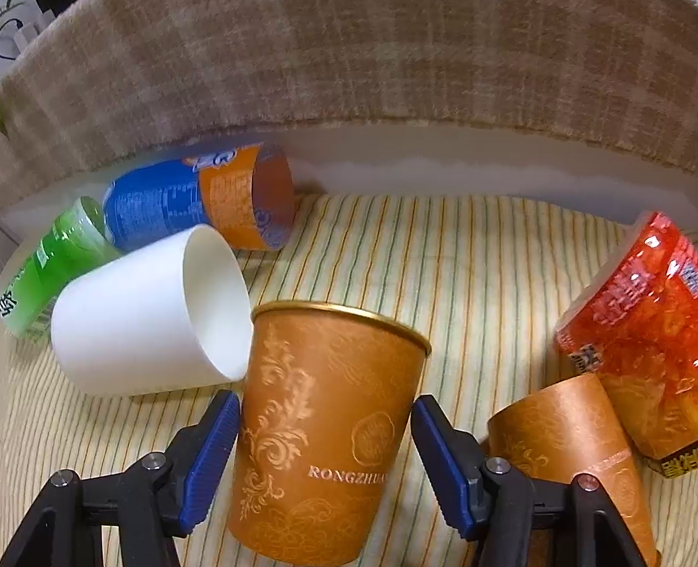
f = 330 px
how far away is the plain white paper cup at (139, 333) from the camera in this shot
Approximately 0.11 m
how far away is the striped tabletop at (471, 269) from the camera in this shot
Approximately 0.18 m
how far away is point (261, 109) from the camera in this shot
Approximately 0.17 m
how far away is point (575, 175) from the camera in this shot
Approximately 0.18 m
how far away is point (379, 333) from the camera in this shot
Approximately 0.10 m
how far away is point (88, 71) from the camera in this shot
Approximately 0.13 m
